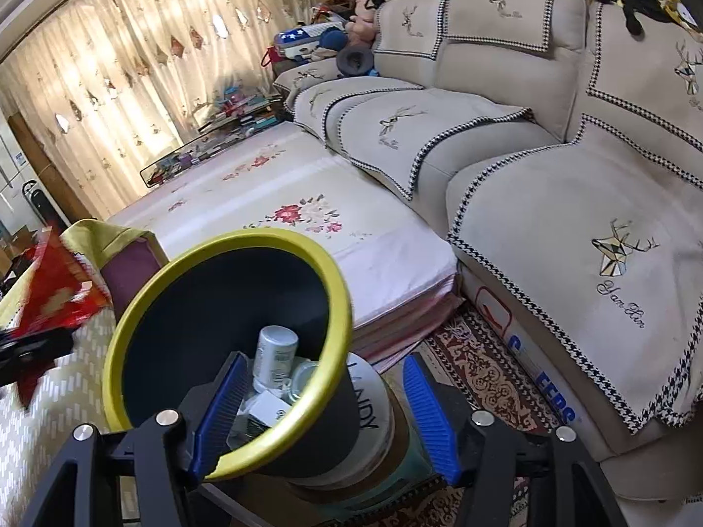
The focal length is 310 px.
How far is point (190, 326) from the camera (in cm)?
31.4
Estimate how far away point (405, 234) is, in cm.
91.1
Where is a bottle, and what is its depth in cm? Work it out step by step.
Position in the image: (275, 355)
Opposite edges: (255, 354), (293, 361)
Apparent span = sqrt((293 - 255)**2 + (361 - 354)**2) = 39 px
Physical span ~ 4.5 cm
Depth = focal length * physical span / apparent span = 310 * 4.5 / 39 = 35.8 cm
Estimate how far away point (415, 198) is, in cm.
83.0
